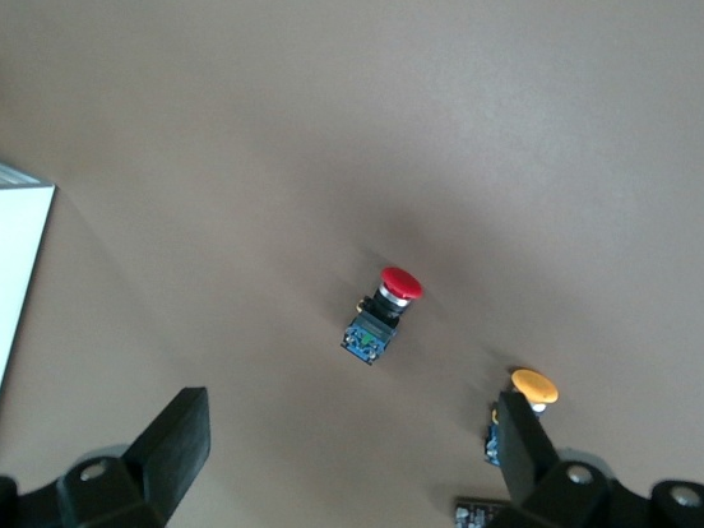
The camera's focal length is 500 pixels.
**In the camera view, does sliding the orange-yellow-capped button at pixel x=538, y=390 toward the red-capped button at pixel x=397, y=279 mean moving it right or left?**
Left

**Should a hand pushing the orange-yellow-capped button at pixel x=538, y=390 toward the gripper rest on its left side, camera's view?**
No

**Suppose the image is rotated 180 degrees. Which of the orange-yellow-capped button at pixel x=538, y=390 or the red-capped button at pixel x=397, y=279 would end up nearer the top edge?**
The orange-yellow-capped button

